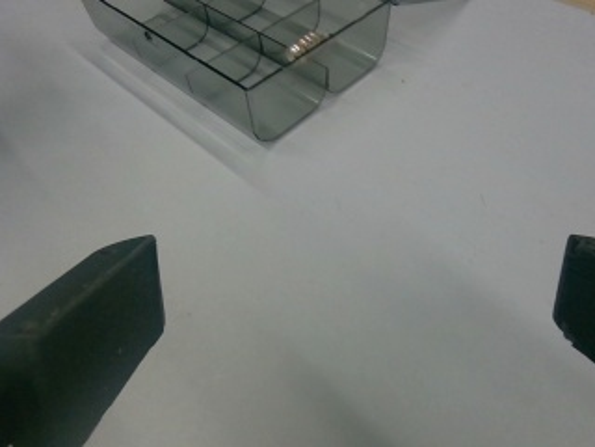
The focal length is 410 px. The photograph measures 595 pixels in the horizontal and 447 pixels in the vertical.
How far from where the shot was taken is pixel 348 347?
17.0 centimetres

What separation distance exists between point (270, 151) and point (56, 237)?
12.2cm

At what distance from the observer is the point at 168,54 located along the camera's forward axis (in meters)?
0.249

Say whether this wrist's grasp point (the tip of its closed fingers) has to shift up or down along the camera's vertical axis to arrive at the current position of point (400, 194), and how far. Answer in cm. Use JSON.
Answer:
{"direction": "up", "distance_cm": 2.2}

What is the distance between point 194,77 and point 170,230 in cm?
9.5

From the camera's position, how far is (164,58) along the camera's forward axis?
25.8cm

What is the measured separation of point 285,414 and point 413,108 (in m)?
0.192

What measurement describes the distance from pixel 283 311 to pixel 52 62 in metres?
0.270

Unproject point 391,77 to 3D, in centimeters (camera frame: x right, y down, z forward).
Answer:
(6.5, -10.0, 27.4)

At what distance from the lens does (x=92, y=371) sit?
6.7cm

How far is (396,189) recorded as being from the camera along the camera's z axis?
217mm

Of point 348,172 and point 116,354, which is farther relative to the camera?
point 348,172

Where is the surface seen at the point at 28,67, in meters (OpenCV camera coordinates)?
(-0.198, -0.115, 0.308)

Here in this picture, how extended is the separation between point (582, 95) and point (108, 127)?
306 millimetres

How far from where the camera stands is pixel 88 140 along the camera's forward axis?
0.258 m

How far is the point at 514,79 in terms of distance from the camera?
26.5cm

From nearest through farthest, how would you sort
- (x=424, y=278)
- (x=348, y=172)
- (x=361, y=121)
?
1. (x=424, y=278)
2. (x=348, y=172)
3. (x=361, y=121)

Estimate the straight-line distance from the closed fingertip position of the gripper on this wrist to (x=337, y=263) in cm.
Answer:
8.3

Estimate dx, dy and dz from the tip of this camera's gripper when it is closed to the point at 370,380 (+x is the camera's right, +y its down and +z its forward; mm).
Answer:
(15, 57, 50)

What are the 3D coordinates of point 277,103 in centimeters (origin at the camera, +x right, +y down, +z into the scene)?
(-1.1, -6.7, 22.5)

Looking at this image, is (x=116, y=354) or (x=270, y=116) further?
(x=270, y=116)

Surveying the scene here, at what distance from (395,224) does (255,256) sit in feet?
0.236

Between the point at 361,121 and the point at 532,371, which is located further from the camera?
the point at 361,121

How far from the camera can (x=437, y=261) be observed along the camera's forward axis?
0.190 metres

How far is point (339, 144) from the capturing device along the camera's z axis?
240 mm

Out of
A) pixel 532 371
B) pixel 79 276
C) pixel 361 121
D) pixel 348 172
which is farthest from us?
pixel 361 121

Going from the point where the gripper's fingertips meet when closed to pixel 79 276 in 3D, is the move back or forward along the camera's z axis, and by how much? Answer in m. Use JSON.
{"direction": "back", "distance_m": 0.041}
